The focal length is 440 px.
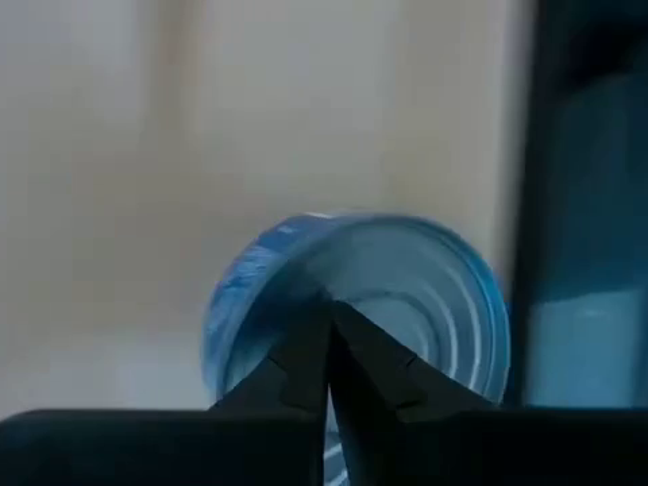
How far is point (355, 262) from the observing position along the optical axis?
105 millimetres

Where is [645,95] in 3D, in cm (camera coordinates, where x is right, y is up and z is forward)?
(12.5, 5.8, 18.0)

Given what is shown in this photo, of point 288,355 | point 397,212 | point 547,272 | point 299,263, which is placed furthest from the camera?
point 547,272

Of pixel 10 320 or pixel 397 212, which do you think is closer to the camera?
pixel 10 320

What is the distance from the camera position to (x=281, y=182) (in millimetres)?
130

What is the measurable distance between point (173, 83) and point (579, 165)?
15.0cm

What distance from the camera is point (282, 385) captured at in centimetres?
6.4

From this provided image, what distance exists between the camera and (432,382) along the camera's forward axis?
6.7 centimetres

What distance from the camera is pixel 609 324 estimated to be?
0.194 metres

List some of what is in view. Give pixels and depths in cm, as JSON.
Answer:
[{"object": "silver lid", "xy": [396, 304], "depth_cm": 11.1}]

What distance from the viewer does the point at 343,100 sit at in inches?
5.24

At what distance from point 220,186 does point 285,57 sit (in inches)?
1.62

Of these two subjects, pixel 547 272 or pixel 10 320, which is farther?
pixel 547 272

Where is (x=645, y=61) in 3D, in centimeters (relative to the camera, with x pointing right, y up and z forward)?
(12.3, 7.0, 17.7)

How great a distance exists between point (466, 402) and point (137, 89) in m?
0.104

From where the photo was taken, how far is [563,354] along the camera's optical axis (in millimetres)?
186

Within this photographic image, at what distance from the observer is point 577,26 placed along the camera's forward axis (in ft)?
0.531

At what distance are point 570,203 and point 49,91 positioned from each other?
17.8cm
